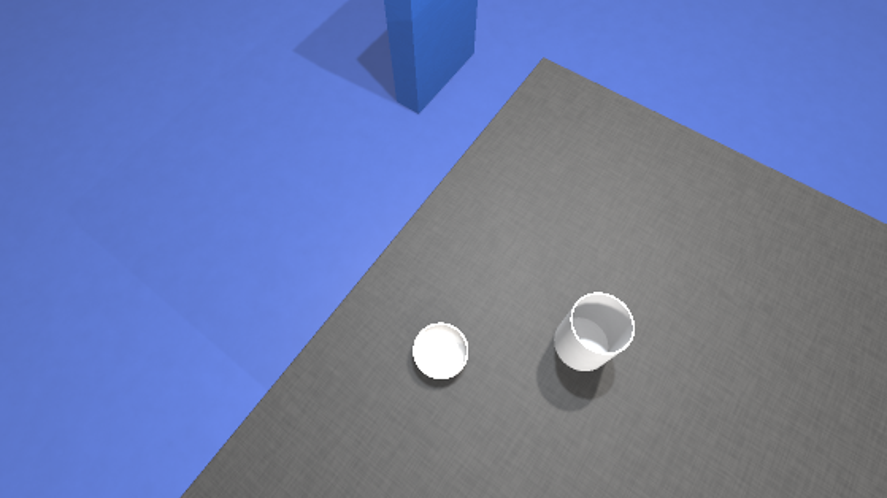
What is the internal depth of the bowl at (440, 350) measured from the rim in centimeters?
About 2.2 cm.
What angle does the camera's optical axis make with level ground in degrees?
About 67°.
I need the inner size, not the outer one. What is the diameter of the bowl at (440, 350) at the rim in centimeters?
About 8.2 cm.
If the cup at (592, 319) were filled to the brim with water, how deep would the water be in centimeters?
About 12.4 cm.
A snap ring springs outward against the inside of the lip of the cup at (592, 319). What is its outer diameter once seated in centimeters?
About 8.4 cm.
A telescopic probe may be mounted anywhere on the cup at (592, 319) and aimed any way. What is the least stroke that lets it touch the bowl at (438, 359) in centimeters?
About 14.3 cm.
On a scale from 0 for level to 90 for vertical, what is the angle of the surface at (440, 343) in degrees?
About 2°.
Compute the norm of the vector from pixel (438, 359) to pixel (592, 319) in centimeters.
About 26.2 cm.
